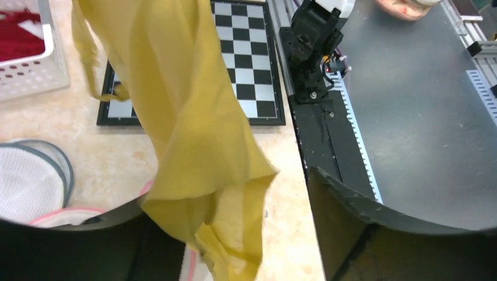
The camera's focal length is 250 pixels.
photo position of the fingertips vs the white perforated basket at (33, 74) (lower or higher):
Lower.
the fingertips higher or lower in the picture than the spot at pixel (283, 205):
Higher.
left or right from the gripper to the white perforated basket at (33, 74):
Left.
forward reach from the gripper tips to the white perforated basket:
24.7 cm.
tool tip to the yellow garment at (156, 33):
9.4 cm.
